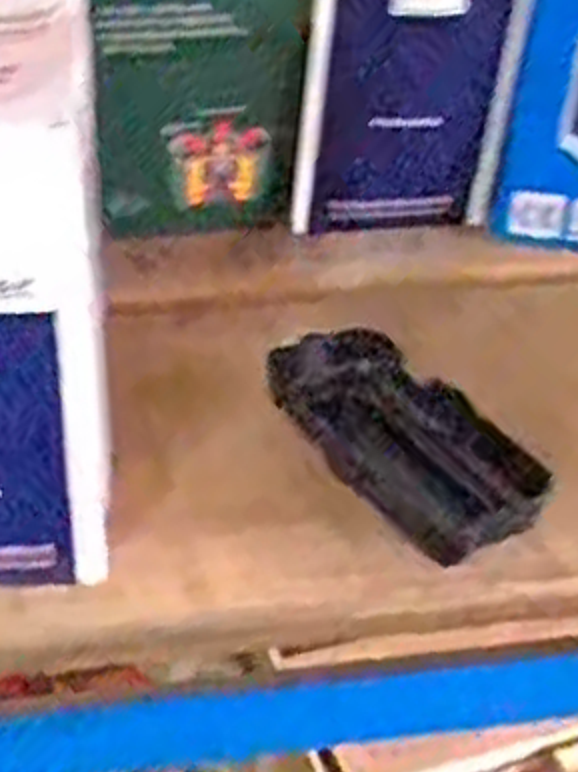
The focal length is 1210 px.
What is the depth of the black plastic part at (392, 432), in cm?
42.5
